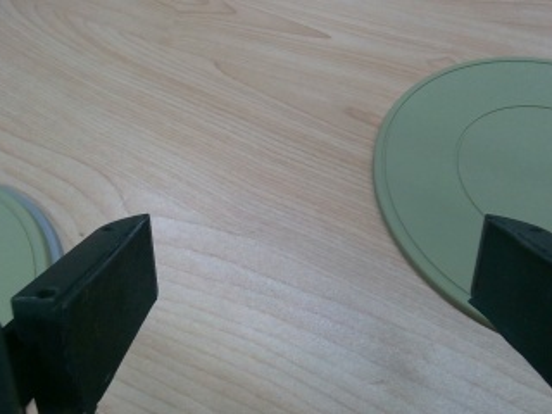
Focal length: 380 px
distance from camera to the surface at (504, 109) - 0.19 m
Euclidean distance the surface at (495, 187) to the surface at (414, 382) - 0.10 m
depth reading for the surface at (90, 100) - 0.23 m
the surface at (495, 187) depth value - 0.17 m
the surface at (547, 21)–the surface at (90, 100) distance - 0.29 m
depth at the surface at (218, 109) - 0.22 m
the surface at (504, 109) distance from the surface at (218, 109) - 0.15 m
